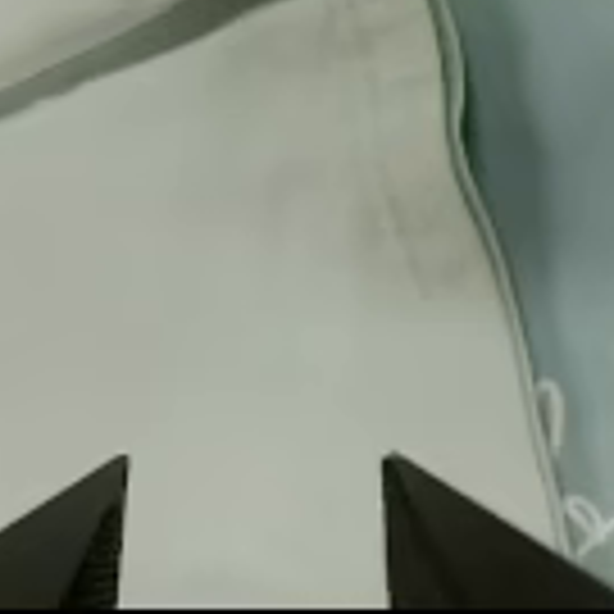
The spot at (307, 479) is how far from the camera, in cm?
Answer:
25.9 cm
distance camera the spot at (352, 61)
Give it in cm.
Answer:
21.5 cm
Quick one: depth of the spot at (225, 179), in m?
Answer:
0.245 m
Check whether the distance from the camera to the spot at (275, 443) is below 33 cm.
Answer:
yes
